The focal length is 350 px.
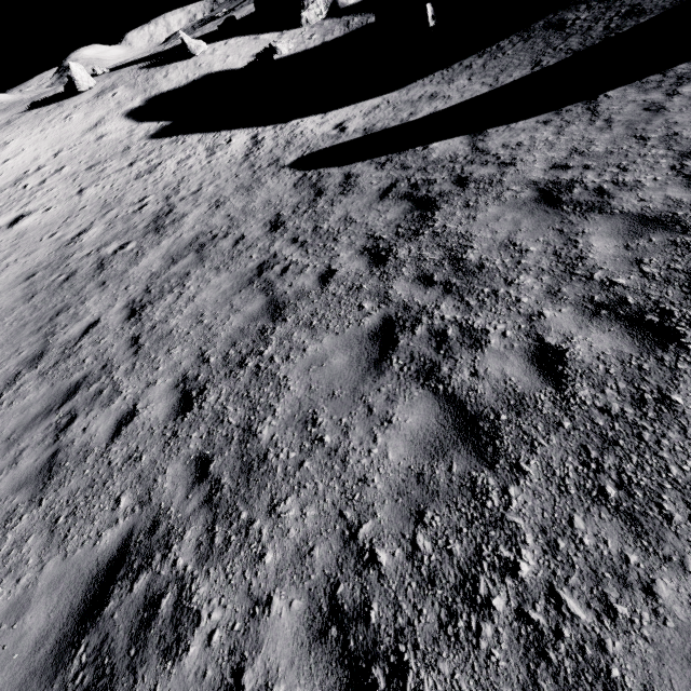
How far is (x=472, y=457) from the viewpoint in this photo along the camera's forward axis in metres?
3.16

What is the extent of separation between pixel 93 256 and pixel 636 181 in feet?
46.9

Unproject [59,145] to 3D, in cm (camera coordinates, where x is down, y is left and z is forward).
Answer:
(-1268, 1808, 2188)

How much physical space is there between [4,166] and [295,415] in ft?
93.3

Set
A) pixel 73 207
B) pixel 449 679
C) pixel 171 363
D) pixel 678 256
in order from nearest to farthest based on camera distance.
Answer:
1. pixel 449 679
2. pixel 678 256
3. pixel 171 363
4. pixel 73 207

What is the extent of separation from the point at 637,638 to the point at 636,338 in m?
2.63

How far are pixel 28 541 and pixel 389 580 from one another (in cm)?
443

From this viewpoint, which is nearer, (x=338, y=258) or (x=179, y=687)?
(x=179, y=687)

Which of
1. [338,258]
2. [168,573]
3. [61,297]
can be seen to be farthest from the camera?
[61,297]

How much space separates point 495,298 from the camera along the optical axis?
4.64 metres

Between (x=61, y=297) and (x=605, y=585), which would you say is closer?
(x=605, y=585)

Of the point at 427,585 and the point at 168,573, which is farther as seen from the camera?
the point at 168,573

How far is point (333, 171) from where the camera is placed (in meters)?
11.7

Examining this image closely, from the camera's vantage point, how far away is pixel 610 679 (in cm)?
197

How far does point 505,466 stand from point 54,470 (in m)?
5.92

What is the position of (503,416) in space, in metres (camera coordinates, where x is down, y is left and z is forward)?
(0.69, -1.54, 3.36)

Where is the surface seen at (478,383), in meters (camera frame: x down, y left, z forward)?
(0.41, -1.44, 3.73)

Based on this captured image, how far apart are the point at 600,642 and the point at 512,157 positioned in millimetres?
8866

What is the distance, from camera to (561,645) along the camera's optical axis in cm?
214

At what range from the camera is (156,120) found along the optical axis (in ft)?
74.7

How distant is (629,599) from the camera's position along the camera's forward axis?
7.12 feet

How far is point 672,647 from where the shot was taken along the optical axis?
1977 mm

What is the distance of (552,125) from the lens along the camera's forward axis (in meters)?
8.66
